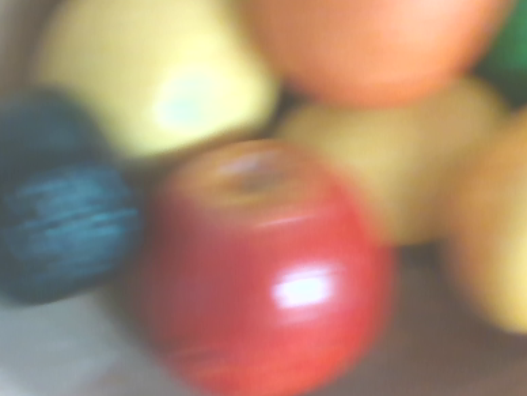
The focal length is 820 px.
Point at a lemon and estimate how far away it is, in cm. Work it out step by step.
Pixel: (148, 44)
Edge pixels: (75, 96), (243, 22)
Size in the image = √((243 - 75)² + (96 - 22)²) = 184 px
True size ≈ 5.7 cm
Depth = focal length × true size / size in the image = 820 × 5.7 / 184 = 25.4 cm
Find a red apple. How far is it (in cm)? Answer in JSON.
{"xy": [264, 291], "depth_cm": 22.8}
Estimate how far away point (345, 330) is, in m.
0.236
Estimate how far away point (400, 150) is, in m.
0.260
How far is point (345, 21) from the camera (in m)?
0.232
